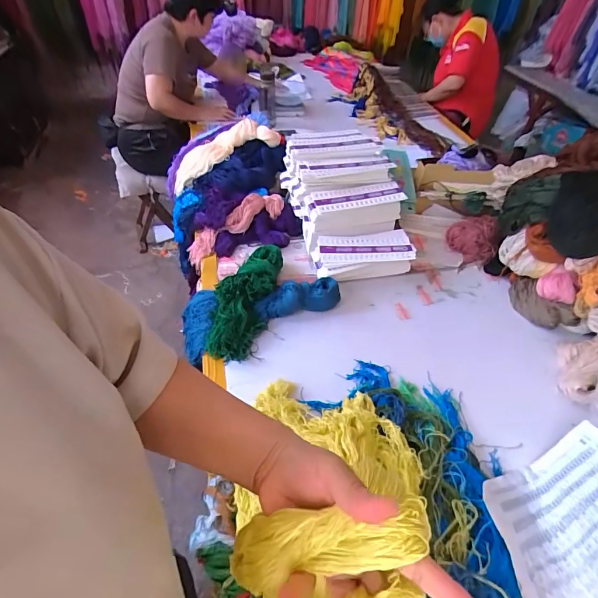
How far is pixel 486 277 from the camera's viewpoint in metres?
1.06

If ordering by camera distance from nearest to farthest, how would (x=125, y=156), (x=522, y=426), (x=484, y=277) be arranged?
(x=522, y=426) → (x=484, y=277) → (x=125, y=156)

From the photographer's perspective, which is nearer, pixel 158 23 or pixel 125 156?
pixel 158 23

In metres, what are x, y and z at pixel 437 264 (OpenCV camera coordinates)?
(0.409, -0.103, 1.098)

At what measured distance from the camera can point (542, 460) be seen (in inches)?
27.18

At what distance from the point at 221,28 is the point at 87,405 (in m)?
2.58

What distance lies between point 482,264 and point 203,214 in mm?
847

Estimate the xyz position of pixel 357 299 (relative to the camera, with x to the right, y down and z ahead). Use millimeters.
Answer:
(155, 1, 979)

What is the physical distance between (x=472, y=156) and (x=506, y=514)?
48.55 inches

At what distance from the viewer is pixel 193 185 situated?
116.1 centimetres

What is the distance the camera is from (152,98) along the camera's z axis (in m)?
1.62

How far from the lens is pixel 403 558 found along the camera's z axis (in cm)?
25.3

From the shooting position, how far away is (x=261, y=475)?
1.059 ft

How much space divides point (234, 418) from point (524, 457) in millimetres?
634

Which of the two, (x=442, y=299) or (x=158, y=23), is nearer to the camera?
(x=442, y=299)

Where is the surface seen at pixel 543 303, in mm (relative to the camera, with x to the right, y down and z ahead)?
(616, 11, 935)

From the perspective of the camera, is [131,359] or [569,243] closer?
[131,359]

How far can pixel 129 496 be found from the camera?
0.756ft

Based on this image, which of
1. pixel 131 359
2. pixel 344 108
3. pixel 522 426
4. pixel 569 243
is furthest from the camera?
pixel 344 108

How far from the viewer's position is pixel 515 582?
531mm

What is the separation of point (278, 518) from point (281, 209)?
930mm

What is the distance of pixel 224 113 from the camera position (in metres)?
1.69

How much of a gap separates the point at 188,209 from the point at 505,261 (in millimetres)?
934
